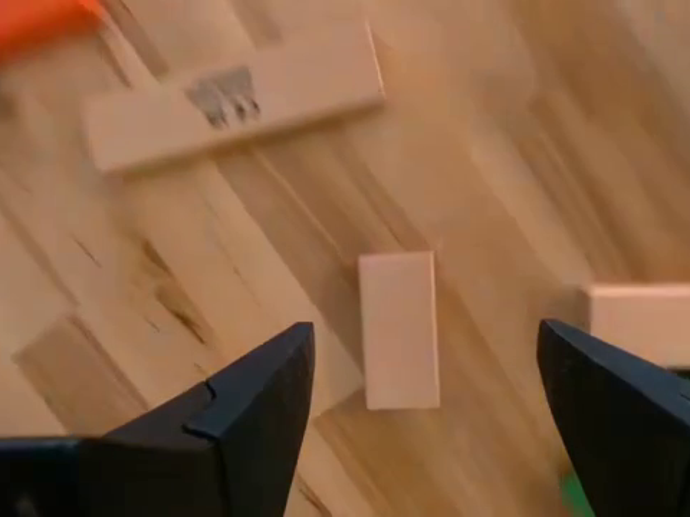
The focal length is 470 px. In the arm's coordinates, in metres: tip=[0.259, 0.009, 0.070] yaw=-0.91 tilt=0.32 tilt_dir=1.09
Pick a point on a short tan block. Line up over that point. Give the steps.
Short tan block: pixel (400, 329)
Going straight down, the gripper lands at: (439, 290)
Error right in the image ~ -0.016 m
Error up in the image ~ -0.016 m
Image right, in the arm's axes = (cos(yaw), sin(yaw)) = (cos(-0.91), sin(-0.91)) = (0.614, -0.790)
Image up, in the arm's axes = (-sin(yaw), cos(yaw)) = (0.790, 0.614)
Move = error right * image right + error up * image up = -0.016 * (0.614, -0.790) + (-0.016) * (0.790, 0.614) = (-0.022, 0.003) m
Goal = tip + move = (0.259, 0.009) + (-0.022, 0.003) = (0.237, 0.012) m
Length of the move = sqrt((-0.022)**2 + 0.003**2) = 0.022 m
Lined up before moving (within 0.02 m)? 0.022 >= 0.02, so no
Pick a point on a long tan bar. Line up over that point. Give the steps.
Long tan bar: pixel (232, 98)
Going straight down, the gripper lands at: (439, 290)
Error right in the image ~ -0.085 m
Error up in the image ~ 0.078 m
Image right, in the arm's axes = (cos(yaw), sin(yaw)) = (cos(-0.91), sin(-0.91)) = (0.614, -0.790)
Image up, in the arm's axes = (-sin(yaw), cos(yaw)) = (0.790, 0.614)
Move = error right * image right + error up * image up = -0.085 * (0.614, -0.790) + 0.078 * (0.790, 0.614) = (0.009, 0.115) m
Goal = tip + move = (0.259, 0.009) + (0.009, 0.115) = (0.268, 0.124) m
Length of the move = sqrt(0.009**2 + 0.115**2) = 0.115 m
Lined up before moving (within 0.02 m)? 0.115 >= 0.02, so no
